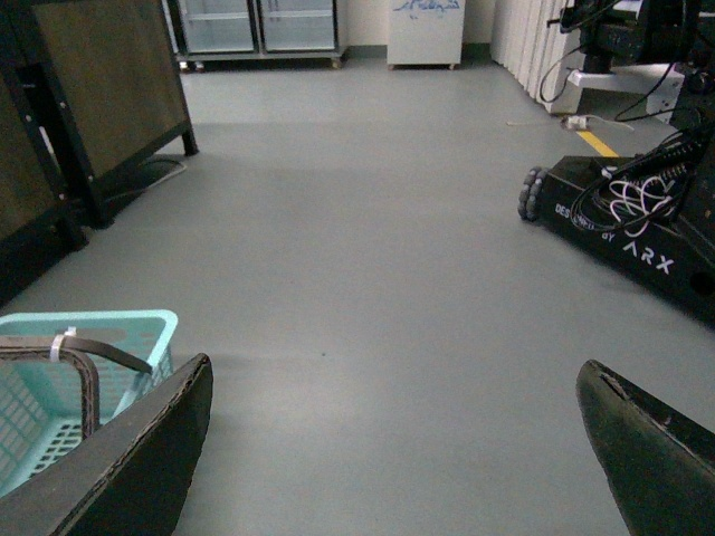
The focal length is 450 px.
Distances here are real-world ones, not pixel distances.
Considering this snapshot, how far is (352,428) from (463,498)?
0.644 ft

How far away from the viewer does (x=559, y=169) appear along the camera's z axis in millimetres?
1176

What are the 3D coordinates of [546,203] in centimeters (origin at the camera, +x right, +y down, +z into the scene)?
(50.0, -18.4, 117.1)

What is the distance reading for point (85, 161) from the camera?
1.256 metres

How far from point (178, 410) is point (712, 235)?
979 mm

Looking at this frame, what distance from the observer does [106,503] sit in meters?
0.064

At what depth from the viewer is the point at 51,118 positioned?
1.168m

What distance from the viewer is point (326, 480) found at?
649 millimetres

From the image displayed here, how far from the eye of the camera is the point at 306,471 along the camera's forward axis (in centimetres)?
66.4

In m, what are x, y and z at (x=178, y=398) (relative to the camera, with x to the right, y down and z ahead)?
(-0.033, 0.023, 0.082)

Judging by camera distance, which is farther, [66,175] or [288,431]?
[66,175]

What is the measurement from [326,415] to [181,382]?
0.689m

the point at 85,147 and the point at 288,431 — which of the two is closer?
the point at 288,431

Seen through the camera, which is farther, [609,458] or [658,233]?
[658,233]

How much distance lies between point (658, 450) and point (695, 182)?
38.63 inches

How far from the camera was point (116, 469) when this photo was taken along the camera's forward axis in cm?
6.6

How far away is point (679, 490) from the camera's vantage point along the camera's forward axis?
0.072 meters

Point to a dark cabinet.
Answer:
(99, 78)
